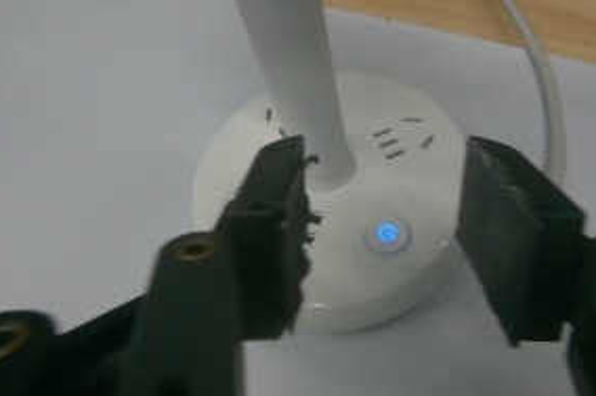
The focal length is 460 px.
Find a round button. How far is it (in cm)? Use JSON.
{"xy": [387, 233], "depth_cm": 16.4}
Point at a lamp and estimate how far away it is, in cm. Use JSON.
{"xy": [385, 141], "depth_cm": 19.1}
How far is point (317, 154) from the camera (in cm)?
16.6
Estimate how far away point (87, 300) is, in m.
0.198
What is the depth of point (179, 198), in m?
0.226
